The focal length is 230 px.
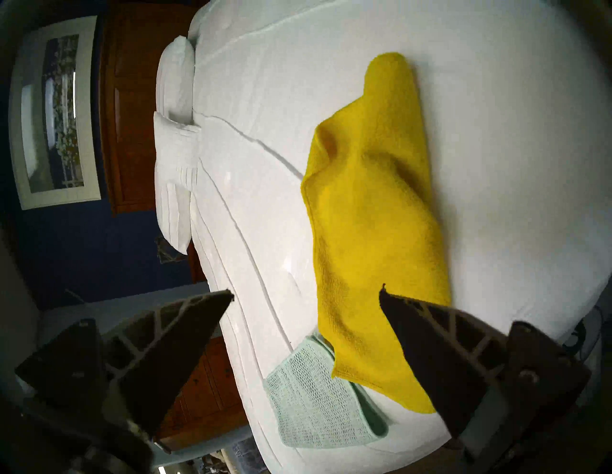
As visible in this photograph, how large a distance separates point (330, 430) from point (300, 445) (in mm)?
128

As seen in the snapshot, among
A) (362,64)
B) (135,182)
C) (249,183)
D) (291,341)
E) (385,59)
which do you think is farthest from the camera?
(135,182)

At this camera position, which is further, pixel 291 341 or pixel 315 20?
pixel 291 341

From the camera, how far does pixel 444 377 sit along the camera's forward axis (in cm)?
6.2

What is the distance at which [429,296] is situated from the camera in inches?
5.82

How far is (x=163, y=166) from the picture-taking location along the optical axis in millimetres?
1138

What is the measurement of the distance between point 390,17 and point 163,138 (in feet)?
3.864

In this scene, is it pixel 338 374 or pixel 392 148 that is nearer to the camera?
pixel 392 148

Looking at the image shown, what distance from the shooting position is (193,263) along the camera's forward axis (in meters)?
2.248

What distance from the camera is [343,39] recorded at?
0.216 meters

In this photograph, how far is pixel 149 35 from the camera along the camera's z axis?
1.266 m

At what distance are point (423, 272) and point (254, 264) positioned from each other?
1.355ft

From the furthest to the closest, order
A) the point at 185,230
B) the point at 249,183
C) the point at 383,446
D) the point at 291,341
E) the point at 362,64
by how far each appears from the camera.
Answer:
the point at 185,230 > the point at 249,183 > the point at 291,341 > the point at 383,446 > the point at 362,64

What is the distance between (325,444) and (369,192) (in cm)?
34.5

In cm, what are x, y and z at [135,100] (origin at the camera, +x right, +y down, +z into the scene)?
(-121.3, -95.0, 146.3)

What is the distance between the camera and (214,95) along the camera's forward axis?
71.2cm

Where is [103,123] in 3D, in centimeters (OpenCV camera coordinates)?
(-144.7, -78.4, 142.0)

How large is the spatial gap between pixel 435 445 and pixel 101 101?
2.233 meters

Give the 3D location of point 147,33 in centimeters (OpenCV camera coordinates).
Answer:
(-105.7, -135.3, 124.7)

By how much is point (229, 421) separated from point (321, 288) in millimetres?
1767

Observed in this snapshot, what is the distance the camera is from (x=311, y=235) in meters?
0.297

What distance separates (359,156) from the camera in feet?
0.526

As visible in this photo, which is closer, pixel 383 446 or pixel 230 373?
pixel 383 446
